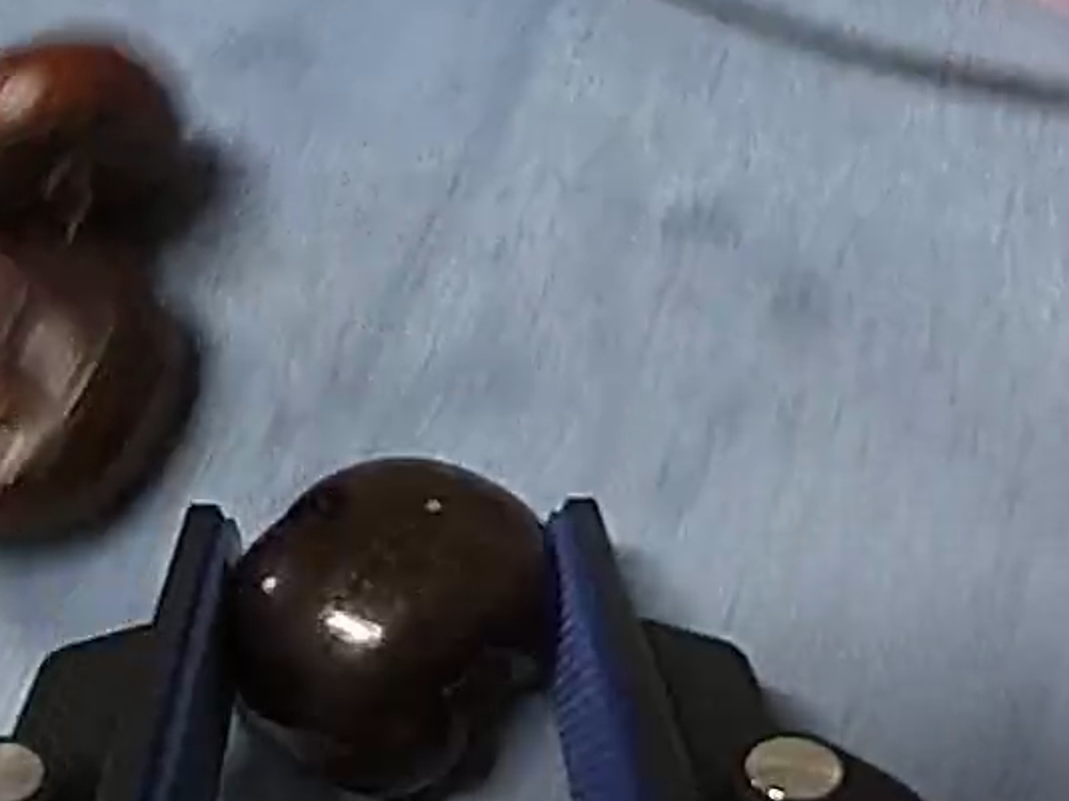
So that the arms' paths don't cross, which object should the left-hand arm in the image handle, the dark brown round fruit at <20, 380> or the dark purple fruit at <388, 616>?
[A] the dark brown round fruit
[B] the dark purple fruit
A
Going to the dark brown round fruit at <20, 380> after the dark purple fruit at <388, 616>, would the gripper head left or right?
[A] left
[B] right
A
